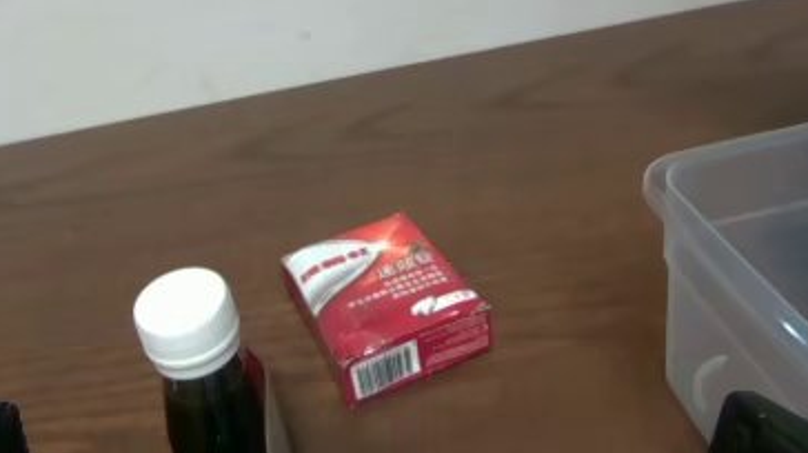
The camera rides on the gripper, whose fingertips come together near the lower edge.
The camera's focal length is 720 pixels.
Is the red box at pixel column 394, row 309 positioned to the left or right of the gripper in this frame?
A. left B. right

B.

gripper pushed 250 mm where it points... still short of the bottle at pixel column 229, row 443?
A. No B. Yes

A.

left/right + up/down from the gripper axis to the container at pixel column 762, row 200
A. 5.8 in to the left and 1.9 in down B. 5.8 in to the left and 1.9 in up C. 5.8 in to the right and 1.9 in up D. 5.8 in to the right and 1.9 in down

D.

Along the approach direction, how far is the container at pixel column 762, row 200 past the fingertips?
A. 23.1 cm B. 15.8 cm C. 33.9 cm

B.

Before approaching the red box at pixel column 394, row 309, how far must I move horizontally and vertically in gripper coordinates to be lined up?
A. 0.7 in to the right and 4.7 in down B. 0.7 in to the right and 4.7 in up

A.

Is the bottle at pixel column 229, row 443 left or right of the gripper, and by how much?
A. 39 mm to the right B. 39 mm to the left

B.

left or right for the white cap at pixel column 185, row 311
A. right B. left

B.

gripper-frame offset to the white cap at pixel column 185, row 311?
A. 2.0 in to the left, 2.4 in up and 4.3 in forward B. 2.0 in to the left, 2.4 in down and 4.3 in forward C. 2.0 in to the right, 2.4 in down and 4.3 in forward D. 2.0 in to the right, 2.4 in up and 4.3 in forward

B.

